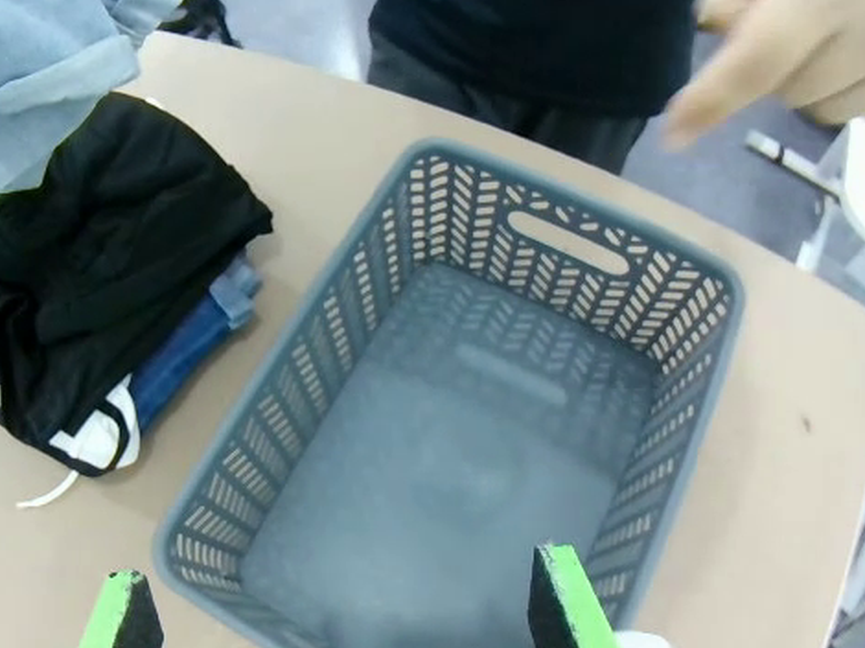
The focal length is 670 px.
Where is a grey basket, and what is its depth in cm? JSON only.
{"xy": [477, 396], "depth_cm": 46.1}
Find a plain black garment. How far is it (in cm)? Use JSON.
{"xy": [65, 282], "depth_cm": 43.3}
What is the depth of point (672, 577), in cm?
41.3
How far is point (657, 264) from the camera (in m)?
0.380
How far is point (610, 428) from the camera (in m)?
0.448
